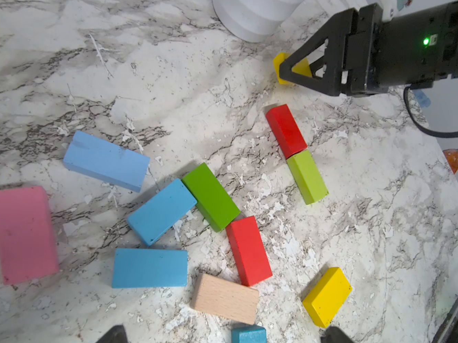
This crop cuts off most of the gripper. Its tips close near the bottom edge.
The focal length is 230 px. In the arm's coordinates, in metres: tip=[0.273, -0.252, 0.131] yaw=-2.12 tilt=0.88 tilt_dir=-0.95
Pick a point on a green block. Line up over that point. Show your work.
Green block: pixel (216, 205)
Spot straight below the gripper: (165, 310)
Offset right in the image ≈ 0.039 m
Offset up in the image ≈ 0.087 m
Image right, in the arm's axes = (cos(yaw), sin(yaw)) = (cos(-2.12), sin(-2.12)) = (-0.522, -0.853)
Image up, in the arm's axes = (-sin(yaw), cos(yaw)) = (0.853, -0.522)
Move = offset right × image right + offset up × image up = 0.039 × (-0.522, -0.853) + 0.087 × (0.853, -0.522) = (0.054, -0.079) m
Target = tip + move = (0.273, -0.252) + (0.054, -0.079) = (0.327, -0.331) m
Distance to move = √(0.054² + (-0.079)²) = 0.096 m
Already lined up (within 0.02 m)? 0.096 ≥ 0.02, so no
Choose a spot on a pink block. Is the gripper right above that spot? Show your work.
Pink block: pixel (22, 213)
Spot straight below the gripper: (165, 310)
Offset right in the image ≈ -0.106 m
Offset up in the image ≈ 0.063 m
Image right, in the arm's axes = (cos(yaw), sin(yaw)) = (cos(-2.12), sin(-2.12)) = (-0.522, -0.853)
Image up, in the arm's axes = (-sin(yaw), cos(yaw)) = (0.853, -0.522)
Move = offset right × image right + offset up × image up = -0.106 × (-0.522, -0.853) + 0.063 × (0.853, -0.522) = (0.109, 0.058) m
Target = tip + move = (0.273, -0.252) + (0.109, 0.058) = (0.382, -0.194) m
Distance to move = √(0.109² + 0.058²) = 0.123 m
Lined up (within 0.02 m)? 0.123 ≥ 0.02, so no
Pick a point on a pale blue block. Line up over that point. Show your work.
Pale blue block: pixel (95, 158)
Spot straight below the gripper: (165, 310)
Offset right in the image ≈ -0.069 m
Offset up in the image ≈ 0.110 m
Image right, in the arm's axes = (cos(yaw), sin(yaw)) = (cos(-2.12), sin(-2.12)) = (-0.522, -0.853)
Image up, in the arm's axes = (-sin(yaw), cos(yaw)) = (0.853, -0.522)
Move = offset right × image right + offset up × image up = -0.069 × (-0.522, -0.853) + 0.110 × (0.853, -0.522) = (0.130, 0.001) m
Target = tip + move = (0.273, -0.252) + (0.130, 0.001) = (0.403, -0.251) m
Distance to move = √(0.130² + 0.001²) = 0.130 m
Already lined up (within 0.02 m)? 0.130 ≥ 0.02, so no
